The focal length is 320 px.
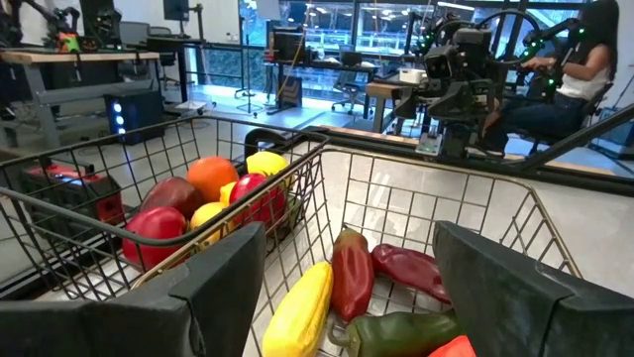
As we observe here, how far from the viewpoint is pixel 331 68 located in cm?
446.1

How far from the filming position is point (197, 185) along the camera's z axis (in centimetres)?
42.9

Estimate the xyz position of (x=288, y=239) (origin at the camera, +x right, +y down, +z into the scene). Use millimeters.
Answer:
(-43, 78, 434)

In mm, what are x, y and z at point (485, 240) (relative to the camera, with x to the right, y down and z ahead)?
(45, 16, 87)

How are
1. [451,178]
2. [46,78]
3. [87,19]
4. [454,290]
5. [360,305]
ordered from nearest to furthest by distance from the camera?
[454,290] → [360,305] → [451,178] → [46,78] → [87,19]

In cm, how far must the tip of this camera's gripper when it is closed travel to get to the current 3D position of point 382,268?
24.8

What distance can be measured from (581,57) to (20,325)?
8.472 ft

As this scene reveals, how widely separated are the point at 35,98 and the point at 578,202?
3.602 meters

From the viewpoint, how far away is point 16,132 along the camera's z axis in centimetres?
305.9

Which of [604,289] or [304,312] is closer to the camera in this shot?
[604,289]

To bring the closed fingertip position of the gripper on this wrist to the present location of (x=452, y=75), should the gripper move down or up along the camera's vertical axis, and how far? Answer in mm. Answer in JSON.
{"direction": "up", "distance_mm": 202}

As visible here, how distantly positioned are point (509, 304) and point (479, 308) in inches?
0.49

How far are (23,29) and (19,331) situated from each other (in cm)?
409.3

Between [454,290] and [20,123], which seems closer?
[454,290]

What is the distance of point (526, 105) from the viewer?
7.360ft

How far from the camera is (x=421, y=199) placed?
573 mm

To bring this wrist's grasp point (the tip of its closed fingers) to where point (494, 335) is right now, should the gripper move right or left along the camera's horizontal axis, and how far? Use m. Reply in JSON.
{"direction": "right", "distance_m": 0.031}

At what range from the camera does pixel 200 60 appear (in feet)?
17.579

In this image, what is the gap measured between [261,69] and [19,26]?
2.882 meters

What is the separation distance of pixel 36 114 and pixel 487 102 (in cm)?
377.7

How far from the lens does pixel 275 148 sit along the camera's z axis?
73.6 centimetres

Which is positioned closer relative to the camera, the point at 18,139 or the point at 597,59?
the point at 597,59

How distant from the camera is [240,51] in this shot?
4965 mm

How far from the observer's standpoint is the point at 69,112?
3007mm

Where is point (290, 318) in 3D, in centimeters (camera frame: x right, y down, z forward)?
(-2.3, 10.8, 25.2)

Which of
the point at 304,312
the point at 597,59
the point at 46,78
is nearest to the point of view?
the point at 304,312

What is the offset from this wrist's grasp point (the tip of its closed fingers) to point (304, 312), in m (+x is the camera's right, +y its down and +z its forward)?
(-0.023, 0.087, 0.148)
